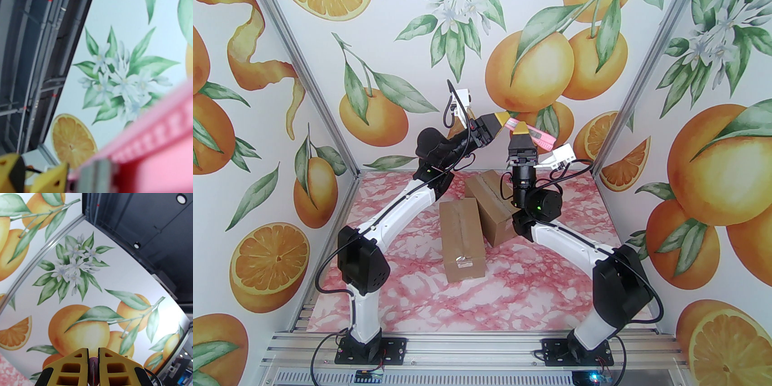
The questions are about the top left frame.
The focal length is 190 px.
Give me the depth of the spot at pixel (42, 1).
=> 197.0 centimeters.
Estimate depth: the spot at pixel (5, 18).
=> 213.9 centimeters, roughly.
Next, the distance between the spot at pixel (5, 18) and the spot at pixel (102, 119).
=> Straight line: 221.4 centimeters.
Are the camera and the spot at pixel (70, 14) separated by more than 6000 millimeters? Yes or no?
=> no
